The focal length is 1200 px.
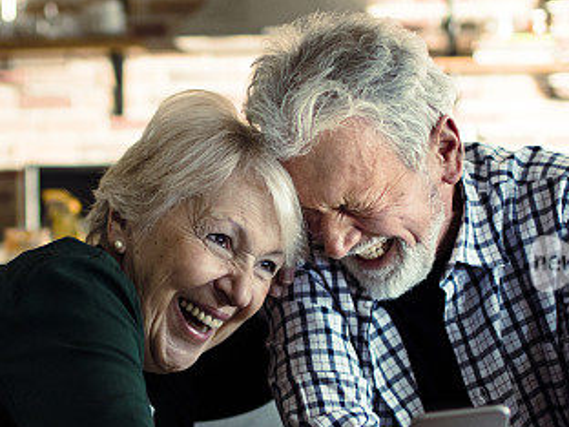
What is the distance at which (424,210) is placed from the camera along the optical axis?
1.68 meters

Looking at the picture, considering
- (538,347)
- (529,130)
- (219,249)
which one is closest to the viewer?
(219,249)

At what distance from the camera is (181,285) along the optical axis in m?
1.45

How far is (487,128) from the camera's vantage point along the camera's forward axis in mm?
4443

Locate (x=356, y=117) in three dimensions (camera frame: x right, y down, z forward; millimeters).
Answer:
(95, -127, 1613)

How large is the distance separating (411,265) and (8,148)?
10.3 ft

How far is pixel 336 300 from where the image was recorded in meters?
1.71

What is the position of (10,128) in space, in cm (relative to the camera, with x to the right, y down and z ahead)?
(-105, -33, 456)

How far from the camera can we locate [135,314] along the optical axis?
1.27m

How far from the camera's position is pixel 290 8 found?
417cm

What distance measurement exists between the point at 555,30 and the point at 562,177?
9.14 feet

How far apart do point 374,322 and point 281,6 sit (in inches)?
102

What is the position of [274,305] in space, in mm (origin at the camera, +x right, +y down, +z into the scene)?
(-15, 132, 1717)

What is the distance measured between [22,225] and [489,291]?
9.52 feet

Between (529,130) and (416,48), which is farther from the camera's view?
(529,130)

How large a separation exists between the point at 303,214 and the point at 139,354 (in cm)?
47

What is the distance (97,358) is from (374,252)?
2.03 ft

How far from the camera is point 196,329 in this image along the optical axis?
1.51 m

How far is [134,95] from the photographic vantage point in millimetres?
4549

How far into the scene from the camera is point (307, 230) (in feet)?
5.46

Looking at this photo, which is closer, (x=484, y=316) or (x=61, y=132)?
(x=484, y=316)

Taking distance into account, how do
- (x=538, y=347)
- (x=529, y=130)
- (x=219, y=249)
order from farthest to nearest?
(x=529, y=130) → (x=538, y=347) → (x=219, y=249)
